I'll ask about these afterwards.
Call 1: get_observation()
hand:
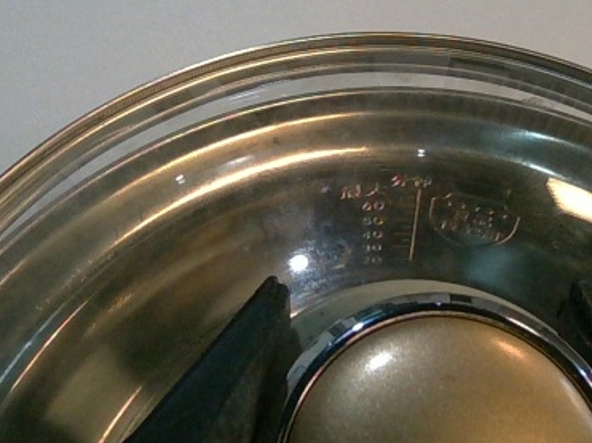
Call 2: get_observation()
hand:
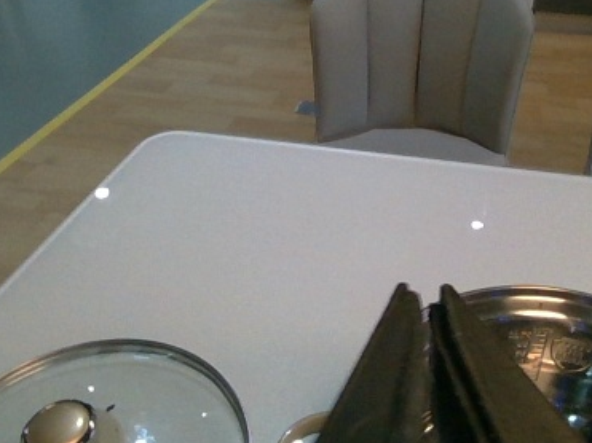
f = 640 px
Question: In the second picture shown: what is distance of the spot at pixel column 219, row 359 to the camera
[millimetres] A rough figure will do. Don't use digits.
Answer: five hundred sixty-seven millimetres

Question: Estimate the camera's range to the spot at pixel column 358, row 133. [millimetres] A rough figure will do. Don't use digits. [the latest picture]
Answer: one thousand five hundred five millimetres

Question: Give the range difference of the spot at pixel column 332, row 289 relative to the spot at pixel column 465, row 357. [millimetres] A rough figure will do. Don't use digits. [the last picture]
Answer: five hundred fifty millimetres

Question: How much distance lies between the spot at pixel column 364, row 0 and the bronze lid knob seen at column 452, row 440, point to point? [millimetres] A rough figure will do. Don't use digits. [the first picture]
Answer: three hundred ninety-nine millimetres

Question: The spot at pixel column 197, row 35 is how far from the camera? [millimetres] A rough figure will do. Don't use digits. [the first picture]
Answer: four hundred twenty-three millimetres

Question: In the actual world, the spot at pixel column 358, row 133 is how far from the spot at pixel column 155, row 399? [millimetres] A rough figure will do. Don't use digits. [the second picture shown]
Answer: one thousand sixty-five millimetres

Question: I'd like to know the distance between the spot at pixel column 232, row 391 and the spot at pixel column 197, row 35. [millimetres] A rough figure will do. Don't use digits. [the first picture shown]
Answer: three hundred eighty-one millimetres

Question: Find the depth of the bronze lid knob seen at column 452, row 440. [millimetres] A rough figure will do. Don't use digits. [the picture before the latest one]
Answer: seventy-seven millimetres

